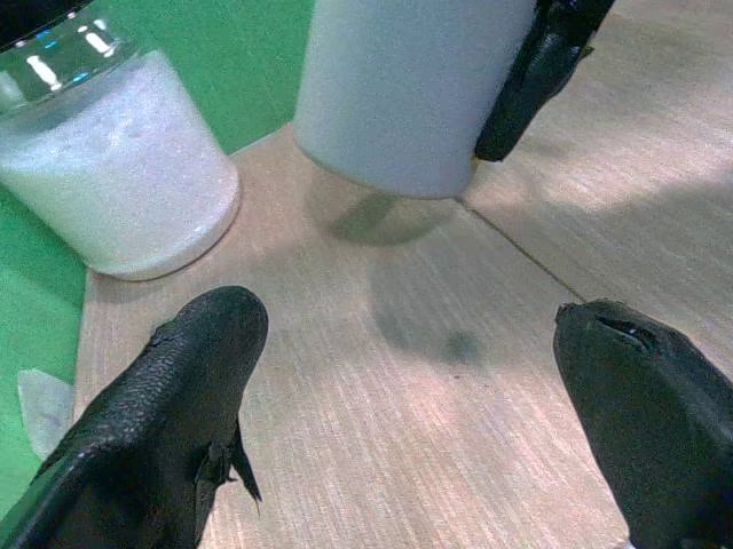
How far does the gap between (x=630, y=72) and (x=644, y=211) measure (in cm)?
11.7

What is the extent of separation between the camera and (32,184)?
0.226 meters

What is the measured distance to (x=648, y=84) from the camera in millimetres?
276

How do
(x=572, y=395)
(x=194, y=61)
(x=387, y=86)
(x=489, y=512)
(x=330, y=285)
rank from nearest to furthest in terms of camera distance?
(x=572, y=395) → (x=387, y=86) → (x=489, y=512) → (x=330, y=285) → (x=194, y=61)

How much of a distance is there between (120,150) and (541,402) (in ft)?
0.760

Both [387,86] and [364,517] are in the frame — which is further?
[364,517]

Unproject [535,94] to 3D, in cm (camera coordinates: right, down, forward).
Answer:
(5.2, -5.7, 14.7)

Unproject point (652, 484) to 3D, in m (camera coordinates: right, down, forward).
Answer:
(0.041, 0.031, 0.068)

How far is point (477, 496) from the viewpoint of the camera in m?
0.170

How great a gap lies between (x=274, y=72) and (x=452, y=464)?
0.292 metres

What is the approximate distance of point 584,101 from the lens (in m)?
0.282

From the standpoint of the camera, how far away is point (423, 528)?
168 millimetres

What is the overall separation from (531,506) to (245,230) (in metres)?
0.222

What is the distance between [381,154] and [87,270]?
0.806 feet

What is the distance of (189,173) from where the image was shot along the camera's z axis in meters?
0.272

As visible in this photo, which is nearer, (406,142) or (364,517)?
(406,142)

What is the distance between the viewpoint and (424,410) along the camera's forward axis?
19.4 centimetres

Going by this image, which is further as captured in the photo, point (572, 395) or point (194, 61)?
point (194, 61)

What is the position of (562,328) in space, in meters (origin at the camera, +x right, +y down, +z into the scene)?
(0.040, 0.012, 0.098)

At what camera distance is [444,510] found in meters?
0.170

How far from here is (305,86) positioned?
161mm

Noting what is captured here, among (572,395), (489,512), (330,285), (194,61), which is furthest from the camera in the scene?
(194,61)

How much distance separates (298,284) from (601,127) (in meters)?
0.193
